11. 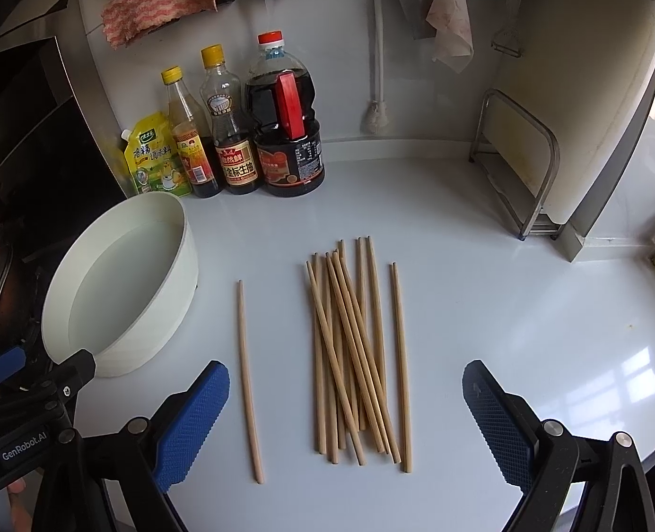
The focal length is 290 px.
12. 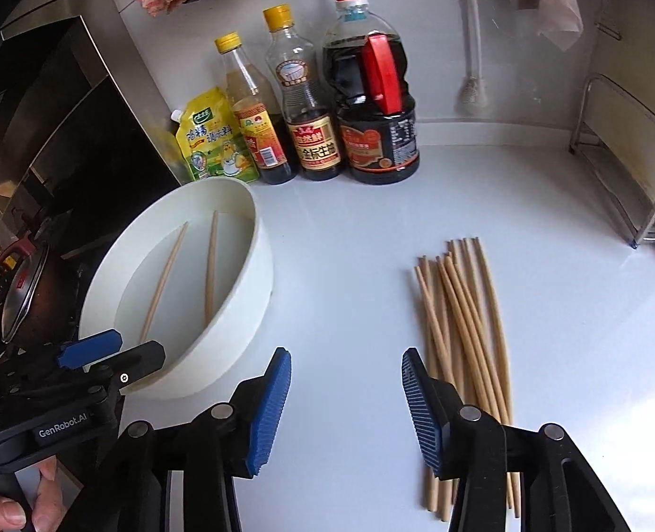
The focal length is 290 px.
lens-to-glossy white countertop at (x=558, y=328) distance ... 20.6 centimeters
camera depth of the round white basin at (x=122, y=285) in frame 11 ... 35.6 centimeters
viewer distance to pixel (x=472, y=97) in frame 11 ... 40.9 centimeters
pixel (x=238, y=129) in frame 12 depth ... 41.6 centimeters
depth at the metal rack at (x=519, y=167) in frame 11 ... 34.6 centimeters
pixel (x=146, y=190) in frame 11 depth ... 49.3 centimeters
